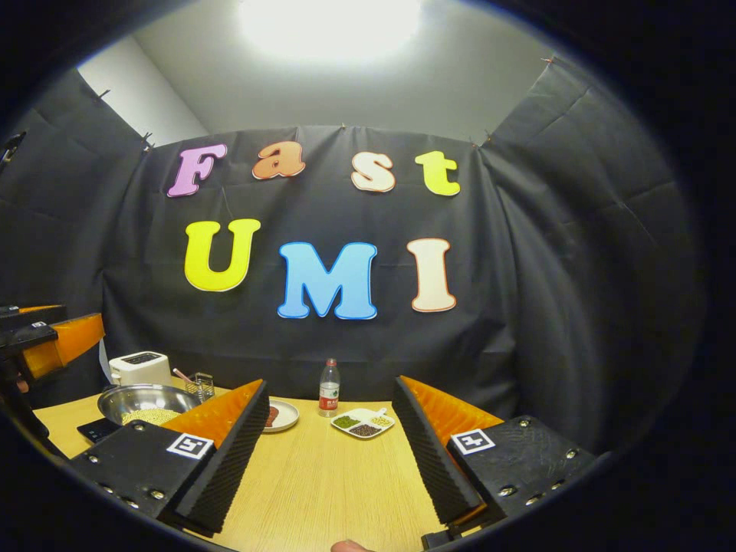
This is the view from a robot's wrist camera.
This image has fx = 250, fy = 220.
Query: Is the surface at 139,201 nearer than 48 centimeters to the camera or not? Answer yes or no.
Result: no
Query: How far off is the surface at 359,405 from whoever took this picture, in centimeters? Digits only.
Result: 74.8
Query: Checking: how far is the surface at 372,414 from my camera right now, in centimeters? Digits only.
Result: 65.3
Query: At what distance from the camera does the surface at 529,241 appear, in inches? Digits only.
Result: 29.4
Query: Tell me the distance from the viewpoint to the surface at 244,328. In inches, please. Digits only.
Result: 31.3
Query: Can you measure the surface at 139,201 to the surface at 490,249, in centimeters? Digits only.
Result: 159.3
